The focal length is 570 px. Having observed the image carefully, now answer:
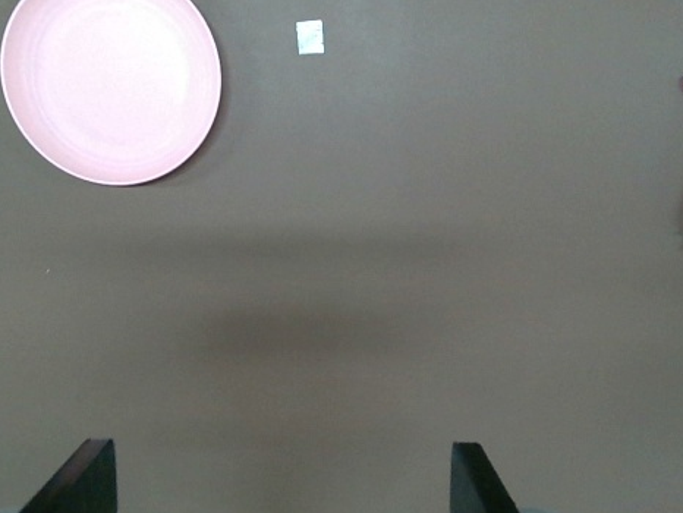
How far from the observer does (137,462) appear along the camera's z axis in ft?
1.997

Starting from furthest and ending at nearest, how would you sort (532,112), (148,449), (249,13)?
(148,449), (532,112), (249,13)

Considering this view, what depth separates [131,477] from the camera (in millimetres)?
611

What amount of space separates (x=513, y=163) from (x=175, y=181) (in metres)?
0.335

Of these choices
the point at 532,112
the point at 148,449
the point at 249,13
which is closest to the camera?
the point at 249,13

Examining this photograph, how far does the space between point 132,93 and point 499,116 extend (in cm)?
35.3

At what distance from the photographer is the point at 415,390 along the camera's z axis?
24.12 inches

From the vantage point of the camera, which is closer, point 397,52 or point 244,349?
point 397,52

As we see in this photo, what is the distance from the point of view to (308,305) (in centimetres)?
58.5

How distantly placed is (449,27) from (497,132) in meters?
0.111

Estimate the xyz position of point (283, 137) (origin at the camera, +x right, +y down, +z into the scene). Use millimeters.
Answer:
(-56, -116, 547)

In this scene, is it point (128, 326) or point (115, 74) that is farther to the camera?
point (128, 326)

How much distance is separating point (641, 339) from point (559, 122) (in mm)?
251

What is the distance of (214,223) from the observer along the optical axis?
560 mm

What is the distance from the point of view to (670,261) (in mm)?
602

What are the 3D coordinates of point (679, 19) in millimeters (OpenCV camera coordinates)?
(325, -228, 547)

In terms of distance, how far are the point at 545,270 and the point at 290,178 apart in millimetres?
279

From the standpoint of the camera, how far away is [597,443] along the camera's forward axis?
641 mm

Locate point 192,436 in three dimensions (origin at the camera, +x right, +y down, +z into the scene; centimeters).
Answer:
(-15.9, 19.2, 60.7)

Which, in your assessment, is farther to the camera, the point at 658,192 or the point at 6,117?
the point at 658,192

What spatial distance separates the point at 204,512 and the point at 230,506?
0.099 ft

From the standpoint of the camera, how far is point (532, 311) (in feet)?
1.978

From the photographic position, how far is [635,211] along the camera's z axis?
58.7 centimetres
